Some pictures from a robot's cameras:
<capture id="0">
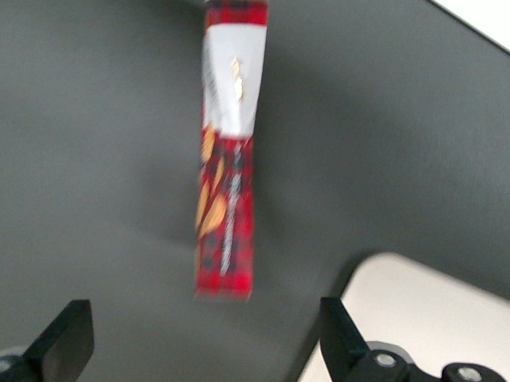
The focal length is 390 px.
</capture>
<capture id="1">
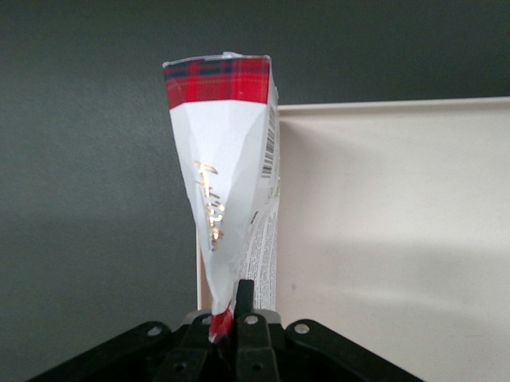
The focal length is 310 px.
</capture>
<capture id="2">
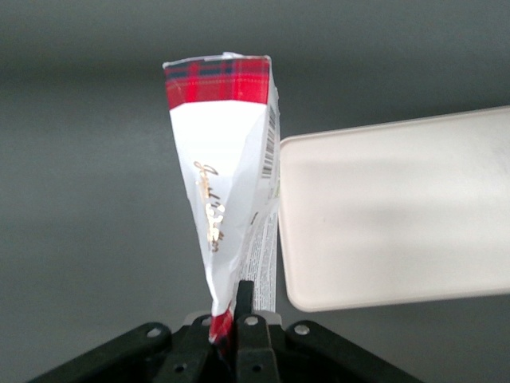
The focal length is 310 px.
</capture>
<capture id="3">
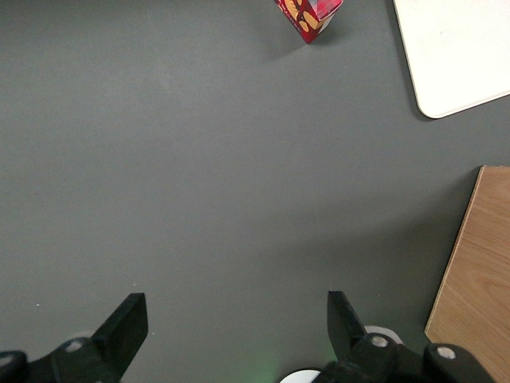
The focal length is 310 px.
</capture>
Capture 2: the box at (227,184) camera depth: 4.3 inches
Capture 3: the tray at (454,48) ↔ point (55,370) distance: 25.9 inches
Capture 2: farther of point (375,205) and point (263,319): Point (375,205)
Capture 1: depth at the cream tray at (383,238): 8.6 inches
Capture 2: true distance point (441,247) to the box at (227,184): 18.0 inches
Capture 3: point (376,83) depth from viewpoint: 21.0 inches
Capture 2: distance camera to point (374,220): 18.1 inches
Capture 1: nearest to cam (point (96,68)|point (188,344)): Point (188,344)
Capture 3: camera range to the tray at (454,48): 20.5 inches
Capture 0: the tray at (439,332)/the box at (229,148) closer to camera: The box
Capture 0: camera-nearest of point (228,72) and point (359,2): Point (228,72)
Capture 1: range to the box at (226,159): 4.3 inches
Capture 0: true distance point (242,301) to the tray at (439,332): 8.8 inches
